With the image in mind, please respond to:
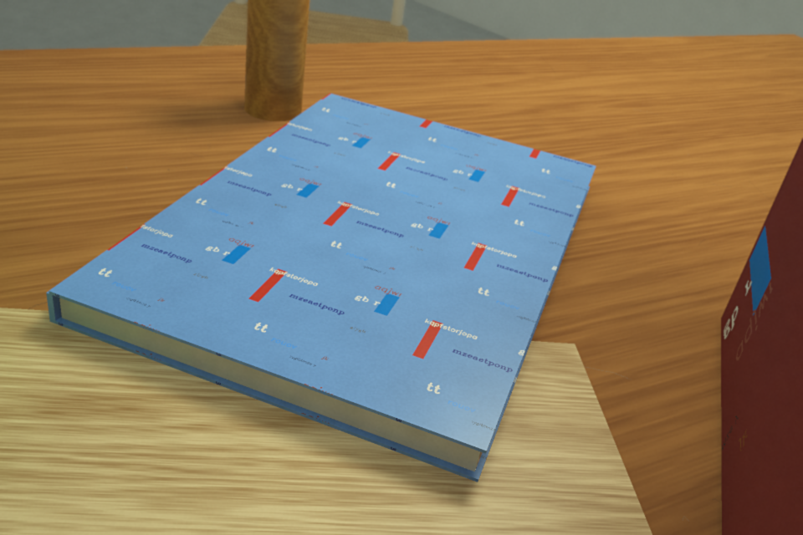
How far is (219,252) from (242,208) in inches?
1.14

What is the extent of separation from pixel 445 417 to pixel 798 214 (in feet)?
0.359

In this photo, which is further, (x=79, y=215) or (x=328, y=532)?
(x=79, y=215)

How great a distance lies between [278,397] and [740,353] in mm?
132

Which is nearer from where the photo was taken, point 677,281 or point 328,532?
point 328,532

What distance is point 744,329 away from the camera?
23.0 cm

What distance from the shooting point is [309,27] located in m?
1.811

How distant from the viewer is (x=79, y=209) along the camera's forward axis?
0.895 ft

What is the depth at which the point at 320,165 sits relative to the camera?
30.2 cm

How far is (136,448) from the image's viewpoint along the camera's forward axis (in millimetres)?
187

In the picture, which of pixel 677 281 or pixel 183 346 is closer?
pixel 183 346

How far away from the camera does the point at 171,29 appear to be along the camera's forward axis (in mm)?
3054

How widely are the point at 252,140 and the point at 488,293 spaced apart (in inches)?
5.73

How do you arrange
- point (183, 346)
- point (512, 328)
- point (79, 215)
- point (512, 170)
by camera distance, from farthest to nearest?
point (512, 170), point (79, 215), point (512, 328), point (183, 346)

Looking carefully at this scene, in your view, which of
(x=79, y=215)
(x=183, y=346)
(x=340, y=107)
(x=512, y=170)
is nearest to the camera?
(x=183, y=346)

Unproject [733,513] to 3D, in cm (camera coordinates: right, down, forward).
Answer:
(7.8, 5.8, 18.5)

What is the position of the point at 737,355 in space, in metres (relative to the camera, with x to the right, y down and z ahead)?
(0.098, 0.026, 0.229)

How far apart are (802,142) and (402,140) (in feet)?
0.512

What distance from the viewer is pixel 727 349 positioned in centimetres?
24.5

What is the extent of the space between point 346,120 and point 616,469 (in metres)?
0.196

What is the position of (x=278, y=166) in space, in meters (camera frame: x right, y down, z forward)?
(-0.046, -0.038, 0.296)

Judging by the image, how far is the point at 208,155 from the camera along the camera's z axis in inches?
12.60

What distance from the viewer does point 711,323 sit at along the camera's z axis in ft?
0.880
